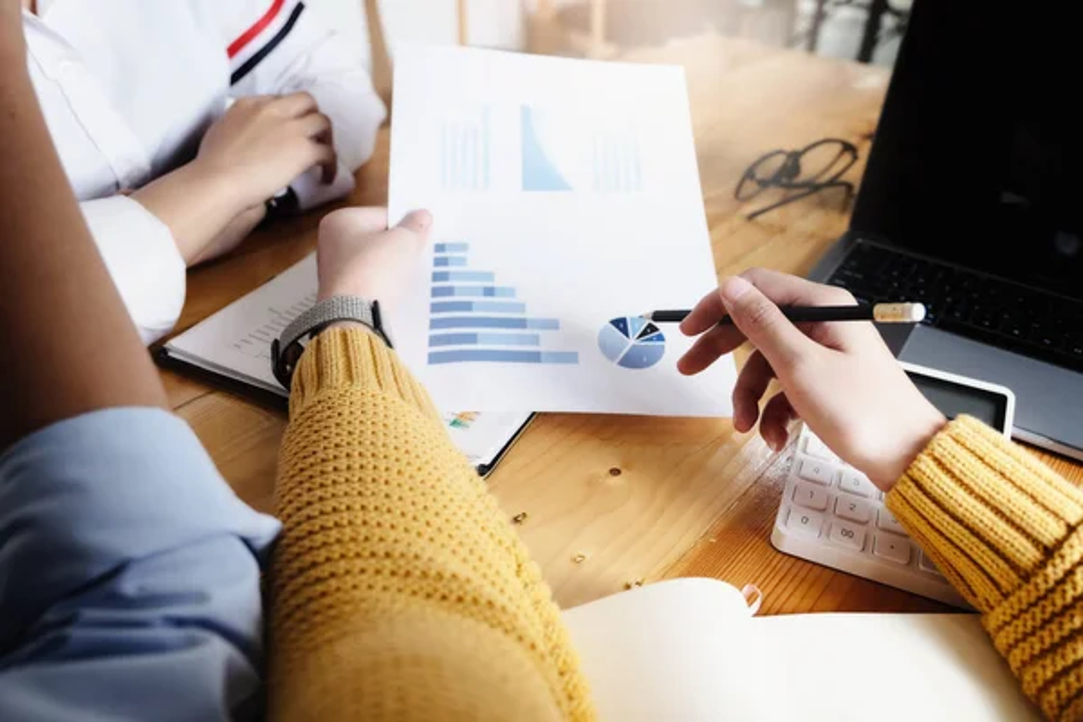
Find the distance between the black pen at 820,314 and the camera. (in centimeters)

75.7 centimeters or so.

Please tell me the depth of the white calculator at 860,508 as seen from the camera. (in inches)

The camera is 28.6 inches from the white calculator at 860,508.

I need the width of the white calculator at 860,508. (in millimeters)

Roughly 150 millimeters.

